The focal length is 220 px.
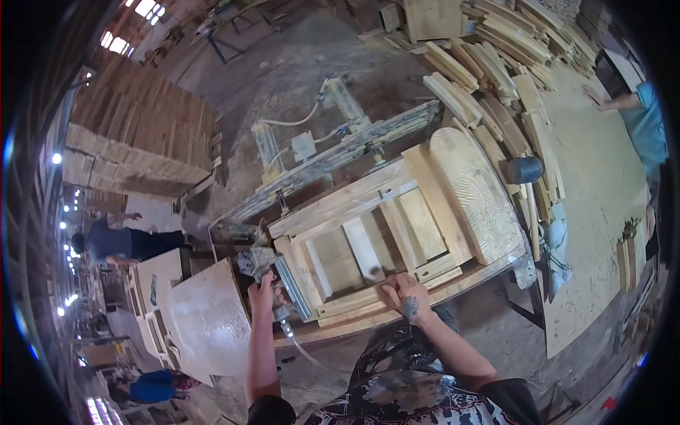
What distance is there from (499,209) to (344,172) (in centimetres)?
115.0

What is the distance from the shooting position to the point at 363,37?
1644 mm

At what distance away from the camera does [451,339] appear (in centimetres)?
36.5

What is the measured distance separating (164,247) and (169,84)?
1.71 m

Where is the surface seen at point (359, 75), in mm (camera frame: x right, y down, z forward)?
(154, -1211, 1620)

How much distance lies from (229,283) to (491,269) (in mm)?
831

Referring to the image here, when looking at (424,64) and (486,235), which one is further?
(424,64)

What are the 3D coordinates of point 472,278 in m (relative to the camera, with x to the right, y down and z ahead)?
(0.341, 0.168, 0.477)

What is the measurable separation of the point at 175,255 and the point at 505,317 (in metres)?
2.06

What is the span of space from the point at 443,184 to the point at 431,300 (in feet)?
1.05

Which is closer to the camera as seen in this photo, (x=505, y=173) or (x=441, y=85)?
(x=505, y=173)

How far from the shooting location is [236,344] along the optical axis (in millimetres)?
638

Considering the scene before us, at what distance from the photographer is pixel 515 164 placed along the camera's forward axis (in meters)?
0.41

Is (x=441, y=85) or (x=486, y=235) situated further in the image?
(x=441, y=85)

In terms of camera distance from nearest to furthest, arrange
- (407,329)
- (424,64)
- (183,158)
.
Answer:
(407,329)
(424,64)
(183,158)

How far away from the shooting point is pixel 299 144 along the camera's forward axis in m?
0.70

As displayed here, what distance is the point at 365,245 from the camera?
66.2cm

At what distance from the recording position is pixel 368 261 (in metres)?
0.65

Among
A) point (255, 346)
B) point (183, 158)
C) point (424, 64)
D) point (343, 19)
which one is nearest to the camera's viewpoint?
point (255, 346)

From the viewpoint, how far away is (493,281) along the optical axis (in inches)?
41.16

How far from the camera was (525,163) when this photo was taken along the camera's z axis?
1.280 feet

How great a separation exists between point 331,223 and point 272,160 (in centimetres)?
33.6

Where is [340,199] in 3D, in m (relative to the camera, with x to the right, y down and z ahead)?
(-0.004, -0.042, 0.650)
